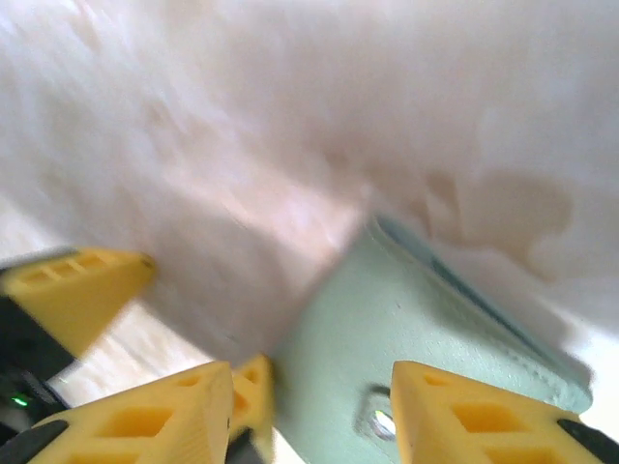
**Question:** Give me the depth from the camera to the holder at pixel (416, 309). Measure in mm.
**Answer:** About 120 mm.

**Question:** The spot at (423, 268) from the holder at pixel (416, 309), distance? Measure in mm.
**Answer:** About 14 mm.

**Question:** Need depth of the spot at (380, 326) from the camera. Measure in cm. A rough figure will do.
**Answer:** About 13 cm.

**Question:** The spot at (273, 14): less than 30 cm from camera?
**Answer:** Yes.

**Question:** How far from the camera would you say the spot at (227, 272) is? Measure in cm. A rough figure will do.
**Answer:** About 17 cm.

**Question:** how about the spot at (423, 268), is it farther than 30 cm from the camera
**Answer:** No.

